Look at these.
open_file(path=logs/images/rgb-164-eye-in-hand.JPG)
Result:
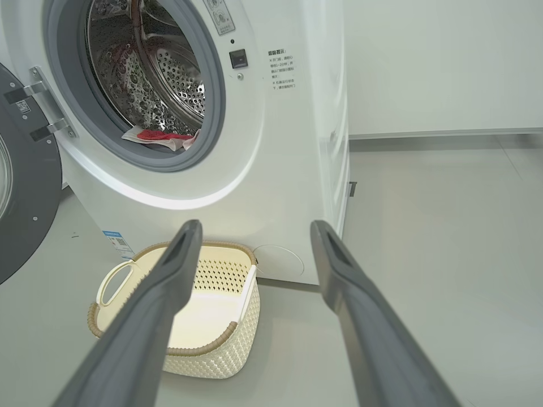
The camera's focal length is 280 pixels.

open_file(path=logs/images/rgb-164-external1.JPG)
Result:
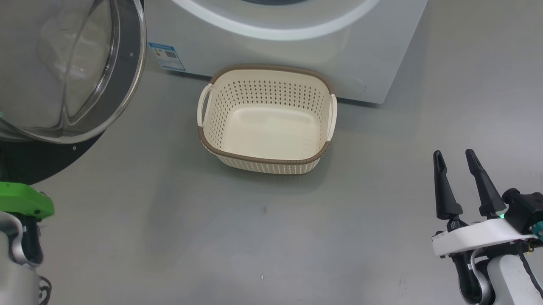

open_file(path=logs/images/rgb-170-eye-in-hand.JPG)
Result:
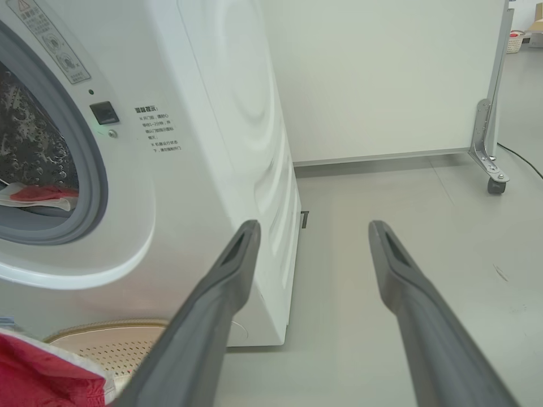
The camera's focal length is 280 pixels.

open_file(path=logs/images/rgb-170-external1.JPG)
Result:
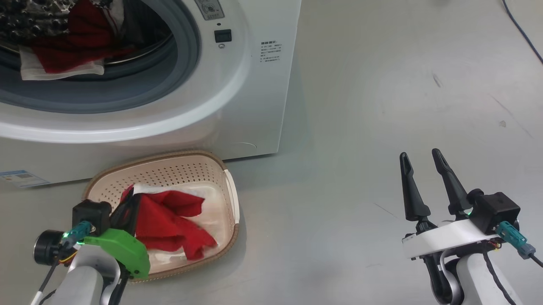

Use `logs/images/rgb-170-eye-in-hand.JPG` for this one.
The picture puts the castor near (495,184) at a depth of 65 centimeters.
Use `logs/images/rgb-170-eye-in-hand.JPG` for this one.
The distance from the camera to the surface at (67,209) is 42 centimeters.
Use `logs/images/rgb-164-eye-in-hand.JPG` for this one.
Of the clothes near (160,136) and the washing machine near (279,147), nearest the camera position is the washing machine.
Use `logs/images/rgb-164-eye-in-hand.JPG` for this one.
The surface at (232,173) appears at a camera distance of 43 centimeters.
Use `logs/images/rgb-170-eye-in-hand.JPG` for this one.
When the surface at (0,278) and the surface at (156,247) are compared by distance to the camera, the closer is the surface at (156,247).
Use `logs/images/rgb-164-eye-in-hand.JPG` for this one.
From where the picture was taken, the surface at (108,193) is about 52 centimeters away.
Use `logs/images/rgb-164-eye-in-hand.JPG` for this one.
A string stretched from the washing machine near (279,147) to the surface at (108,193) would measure 36 centimeters.
